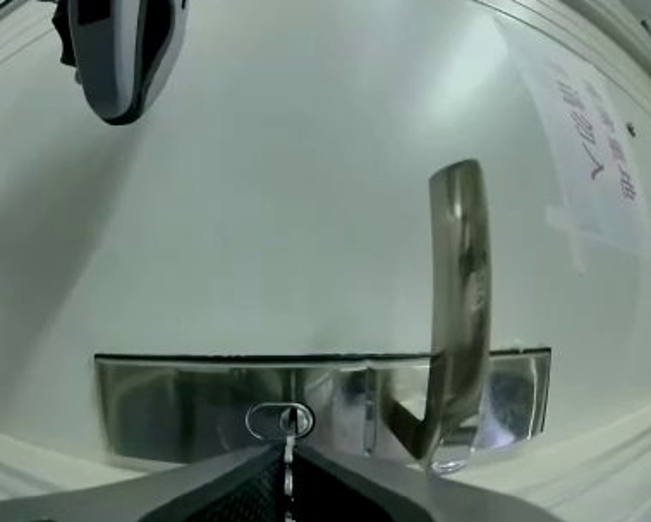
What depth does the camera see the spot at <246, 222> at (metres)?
about 0.167 m

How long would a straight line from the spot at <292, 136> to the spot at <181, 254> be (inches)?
about 4.4 in

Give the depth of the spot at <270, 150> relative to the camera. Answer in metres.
about 0.180 m

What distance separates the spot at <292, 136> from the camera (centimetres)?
about 18.4 cm

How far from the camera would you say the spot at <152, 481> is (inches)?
about 1.8 in

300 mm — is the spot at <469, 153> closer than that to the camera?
yes

